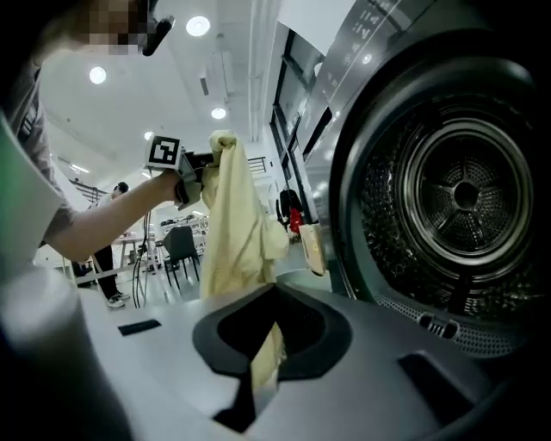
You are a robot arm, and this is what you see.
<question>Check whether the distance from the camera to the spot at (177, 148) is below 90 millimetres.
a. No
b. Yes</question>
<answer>a. No</answer>
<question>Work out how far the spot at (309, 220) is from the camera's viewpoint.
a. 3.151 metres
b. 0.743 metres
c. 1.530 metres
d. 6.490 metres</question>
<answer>a. 3.151 metres</answer>
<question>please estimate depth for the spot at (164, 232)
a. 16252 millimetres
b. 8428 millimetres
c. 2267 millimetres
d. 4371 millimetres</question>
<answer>d. 4371 millimetres</answer>
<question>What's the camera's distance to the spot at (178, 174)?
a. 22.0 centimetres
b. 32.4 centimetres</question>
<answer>a. 22.0 centimetres</answer>
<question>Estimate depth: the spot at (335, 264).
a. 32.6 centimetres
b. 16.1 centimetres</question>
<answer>a. 32.6 centimetres</answer>
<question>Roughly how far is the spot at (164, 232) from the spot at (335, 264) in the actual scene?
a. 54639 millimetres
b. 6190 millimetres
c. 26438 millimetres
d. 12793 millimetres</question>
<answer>b. 6190 millimetres</answer>
